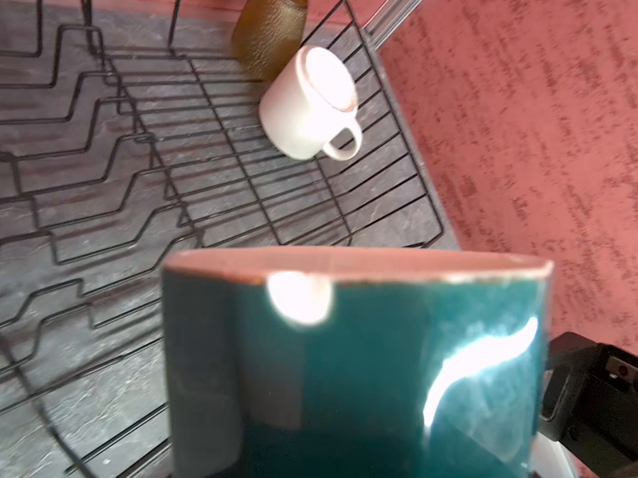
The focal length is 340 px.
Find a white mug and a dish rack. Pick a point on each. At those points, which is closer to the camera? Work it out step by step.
White mug: at (308, 103), depth ≈ 34.3 cm
Dish rack: at (74, 151), depth ≈ 28.0 cm
Compare the depths: 28.0 < 34.3
Answer: dish rack
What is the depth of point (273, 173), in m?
0.413
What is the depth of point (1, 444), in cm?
22.4
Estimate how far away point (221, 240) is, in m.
0.352
